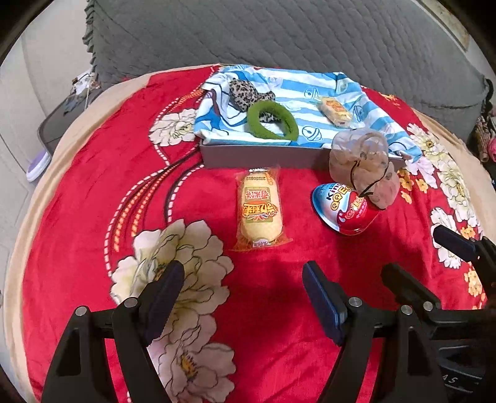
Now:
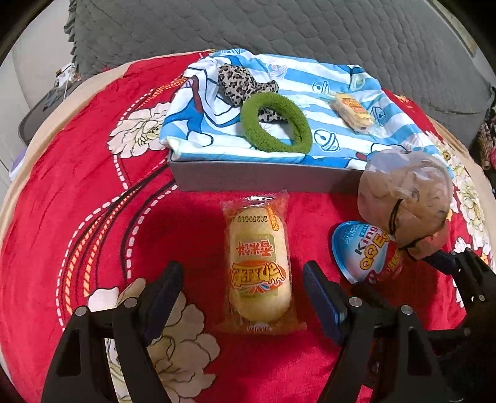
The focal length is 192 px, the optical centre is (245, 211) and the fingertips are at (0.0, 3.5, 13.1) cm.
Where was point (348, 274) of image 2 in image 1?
[325, 217]
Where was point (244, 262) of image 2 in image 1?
[250, 202]
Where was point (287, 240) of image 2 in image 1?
[278, 191]
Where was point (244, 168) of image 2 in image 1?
[249, 149]
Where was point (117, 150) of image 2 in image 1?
[157, 141]
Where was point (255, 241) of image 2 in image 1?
[257, 190]
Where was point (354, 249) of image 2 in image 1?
[326, 197]
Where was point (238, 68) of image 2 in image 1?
[243, 82]
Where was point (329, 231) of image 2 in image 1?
[311, 190]
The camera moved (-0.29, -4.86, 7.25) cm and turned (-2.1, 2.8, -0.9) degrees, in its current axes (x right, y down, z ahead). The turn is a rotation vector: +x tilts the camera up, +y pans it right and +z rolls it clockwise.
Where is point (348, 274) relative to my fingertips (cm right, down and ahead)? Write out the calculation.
In image 1: (325, 217)
Lens distortion: too large to triangulate
Estimated depth: about 12.9 cm
Right of the camera: about 8.1 cm
Down from the camera: about 4.9 cm
Offset = (right, down, depth) - fingertips = (8.1, 4.9, 12.9) - (0.0, 3.5, 13.1) = (8.1, 1.4, -0.2) cm
Between the fingers? no
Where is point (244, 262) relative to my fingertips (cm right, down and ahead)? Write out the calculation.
In image 1: (250, 202)
Lens distortion: small
With the camera's turn undone = (250, 202) rotated by (2.1, -2.8, 0.9) degrees = (241, 195)
Disparity in y = 195 - 262 = -67 px
Pixels from centre = 195 - 211 = -16 px
Depth = (focal length * move down - pixels from centre * move ahead) / disparity = (192 * (-4.86) - (-16) * 7.25) / (-67) = (-933.12 - (-116)) / (-67) = -817.12 / (-67) = 12.2 cm
Right of the camera = (x - centre x) * depth / focal length = (244 - 245) * 12.2 / 192 = -0.1 cm
Down from the camera = (y - centre y) * depth / focal length = (262 - 211) * 12.2 / 192 = 3.2 cm
Offset = (right, down, depth) - fingertips = (-0.1, 3.2, 12.2) - (0.0, 3.5, 13.1) = (-0.1, -0.3, -0.9) cm
Between the fingers? yes
